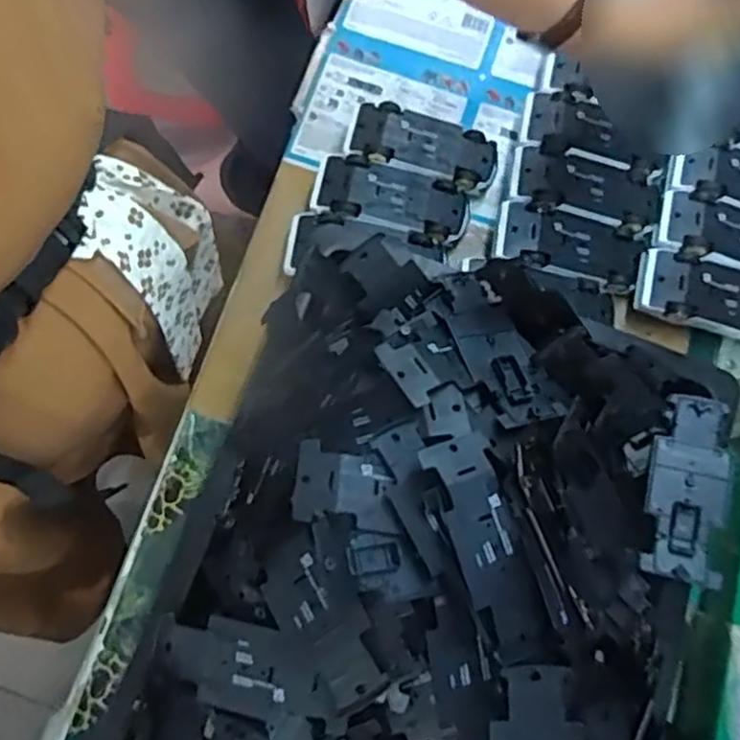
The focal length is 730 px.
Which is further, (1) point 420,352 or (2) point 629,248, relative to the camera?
(2) point 629,248

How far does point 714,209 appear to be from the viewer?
0.62 meters

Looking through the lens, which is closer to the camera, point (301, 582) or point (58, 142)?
point (58, 142)

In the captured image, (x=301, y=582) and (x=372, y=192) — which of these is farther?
(x=372, y=192)

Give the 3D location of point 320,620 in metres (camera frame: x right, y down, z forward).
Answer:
(-0.030, 0.143, 0.424)

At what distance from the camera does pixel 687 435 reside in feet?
1.67

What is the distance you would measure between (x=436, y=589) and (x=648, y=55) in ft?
1.59

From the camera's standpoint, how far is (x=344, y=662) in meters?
0.42

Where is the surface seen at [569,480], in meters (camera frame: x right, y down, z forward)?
(0.118, 0.066, 0.454)

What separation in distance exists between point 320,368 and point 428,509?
12.6cm

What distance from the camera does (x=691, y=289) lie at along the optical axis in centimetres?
59.8

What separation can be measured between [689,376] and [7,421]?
0.43m

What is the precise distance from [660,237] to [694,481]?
217mm

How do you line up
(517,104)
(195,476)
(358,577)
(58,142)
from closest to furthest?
(58,142), (358,577), (195,476), (517,104)

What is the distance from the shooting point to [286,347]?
0.49 m

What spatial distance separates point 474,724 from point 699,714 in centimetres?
16.2

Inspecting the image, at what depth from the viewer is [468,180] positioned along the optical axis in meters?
0.61

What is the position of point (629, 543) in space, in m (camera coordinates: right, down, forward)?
(0.162, 0.108, 0.485)

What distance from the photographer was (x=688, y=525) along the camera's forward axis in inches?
19.19

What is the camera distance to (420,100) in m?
0.66

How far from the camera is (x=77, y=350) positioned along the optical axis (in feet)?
1.19

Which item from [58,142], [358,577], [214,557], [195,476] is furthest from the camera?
[195,476]

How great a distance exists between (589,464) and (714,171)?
318 mm
